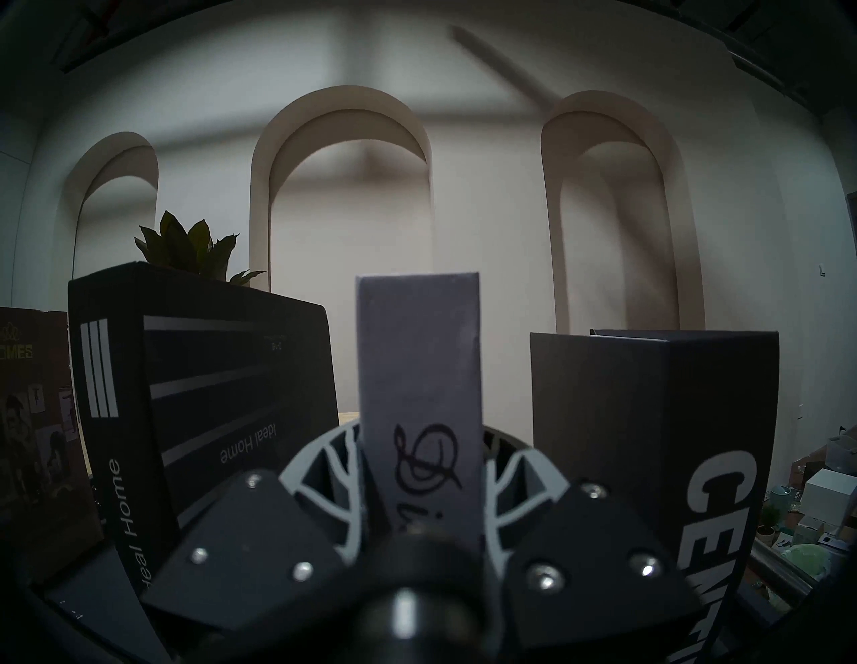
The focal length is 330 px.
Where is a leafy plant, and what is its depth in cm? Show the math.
Position in the image: (191, 252)
Edges: (142, 232), (230, 255)
Size in pixels = √((230 - 142)² + (255 - 232)²) = 91 px
True size ≈ 32.4 cm
Depth = focal length · true size / size in pixels = 330 · 32.4 / 91 = 117.5 cm
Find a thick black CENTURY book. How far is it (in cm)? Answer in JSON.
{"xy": [203, 381], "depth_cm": 10.6}
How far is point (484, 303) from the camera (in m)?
1.361
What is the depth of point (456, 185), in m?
1.365
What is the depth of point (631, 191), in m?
1.584
